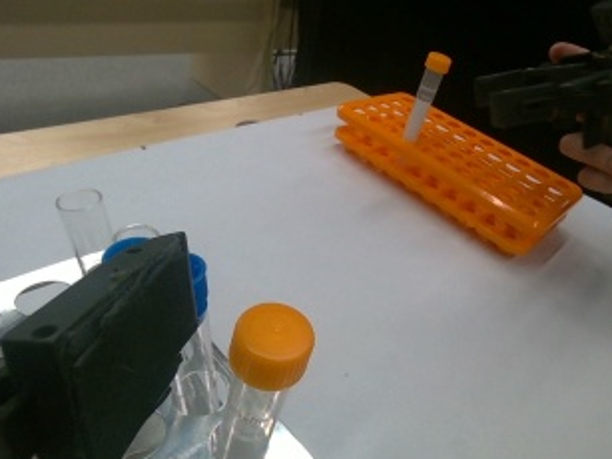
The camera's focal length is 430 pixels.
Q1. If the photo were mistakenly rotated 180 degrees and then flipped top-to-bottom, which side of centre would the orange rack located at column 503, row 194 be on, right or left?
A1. left

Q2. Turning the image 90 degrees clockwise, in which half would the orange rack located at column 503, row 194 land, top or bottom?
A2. bottom

